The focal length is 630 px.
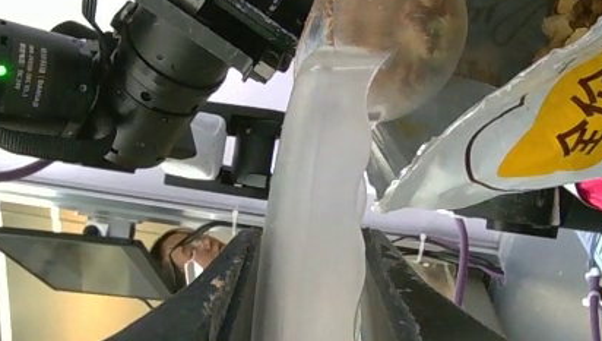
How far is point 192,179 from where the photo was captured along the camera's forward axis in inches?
25.02

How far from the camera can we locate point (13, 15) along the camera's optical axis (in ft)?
2.627

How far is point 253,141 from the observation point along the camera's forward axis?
2.065 ft

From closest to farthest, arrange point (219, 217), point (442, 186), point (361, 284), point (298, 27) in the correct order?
point (361, 284), point (442, 186), point (298, 27), point (219, 217)

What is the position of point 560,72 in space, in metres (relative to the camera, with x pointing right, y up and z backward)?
(0.079, 0.030, -0.191)

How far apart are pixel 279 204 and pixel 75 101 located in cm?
22.4

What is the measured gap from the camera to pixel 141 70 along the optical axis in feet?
1.073

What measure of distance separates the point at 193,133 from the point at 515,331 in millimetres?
471

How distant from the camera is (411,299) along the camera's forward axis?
0.096m

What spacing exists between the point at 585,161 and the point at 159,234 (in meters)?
0.755

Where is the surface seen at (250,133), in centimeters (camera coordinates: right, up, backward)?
(-5.0, 3.7, -63.1)

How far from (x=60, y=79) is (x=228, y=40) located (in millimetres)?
90

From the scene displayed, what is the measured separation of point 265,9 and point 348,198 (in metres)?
0.183

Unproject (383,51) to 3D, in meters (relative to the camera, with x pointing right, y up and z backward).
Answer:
(0.023, 0.033, -0.174)

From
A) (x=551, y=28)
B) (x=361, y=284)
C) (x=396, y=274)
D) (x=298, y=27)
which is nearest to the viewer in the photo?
(x=396, y=274)

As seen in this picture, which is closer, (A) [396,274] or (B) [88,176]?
(A) [396,274]

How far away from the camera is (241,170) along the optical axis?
626mm

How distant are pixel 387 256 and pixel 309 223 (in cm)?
2.3

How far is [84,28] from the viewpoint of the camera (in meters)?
0.350

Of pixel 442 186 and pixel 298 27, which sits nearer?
pixel 442 186

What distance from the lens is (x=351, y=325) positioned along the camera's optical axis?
0.408 ft

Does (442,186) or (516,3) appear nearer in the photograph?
(442,186)

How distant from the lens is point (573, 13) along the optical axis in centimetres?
30.7
